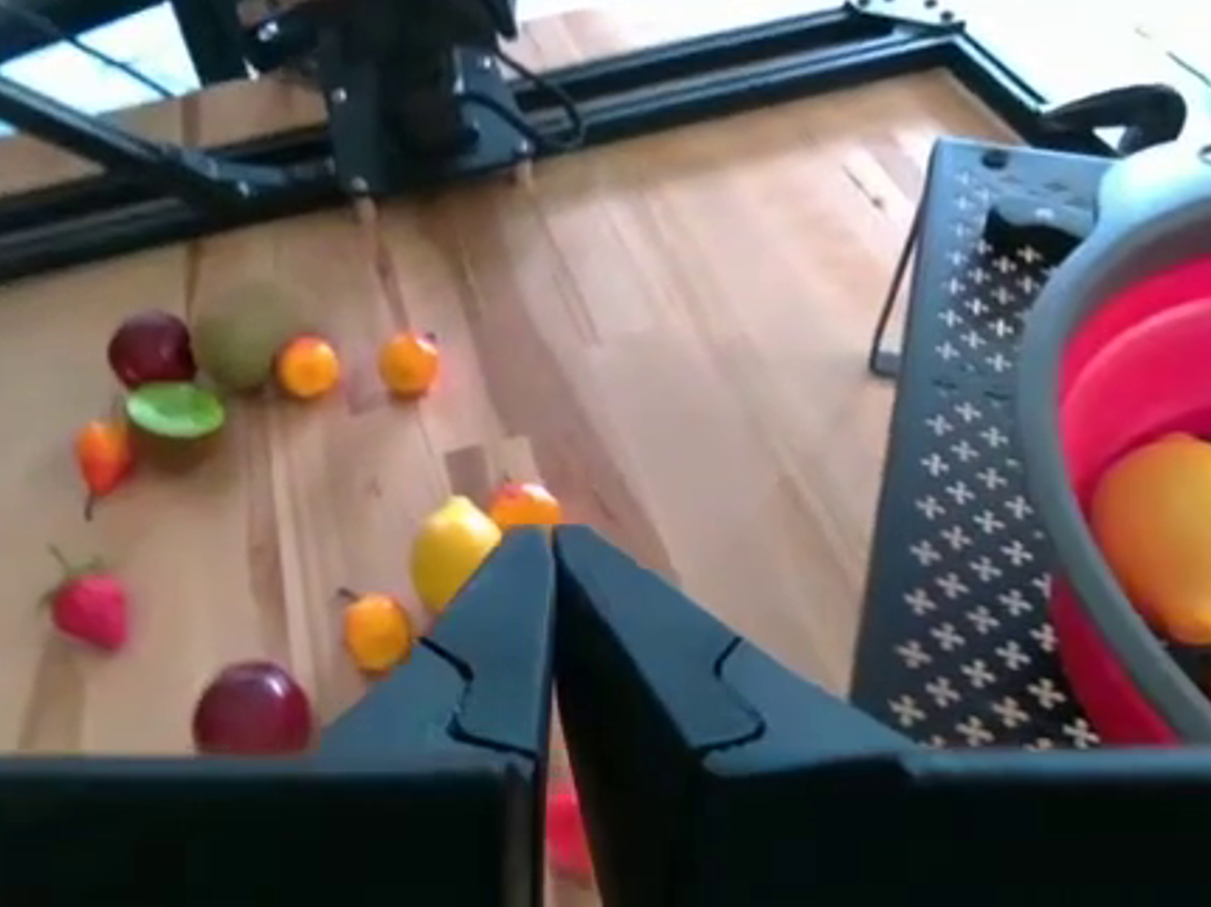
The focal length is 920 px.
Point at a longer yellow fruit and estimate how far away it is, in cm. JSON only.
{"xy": [460, 536], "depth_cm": 39.2}
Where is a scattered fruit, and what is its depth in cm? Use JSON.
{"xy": [1192, 514], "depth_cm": 21.2}
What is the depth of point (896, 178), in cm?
56.2
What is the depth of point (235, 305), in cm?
49.2
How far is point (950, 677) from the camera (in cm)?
23.4
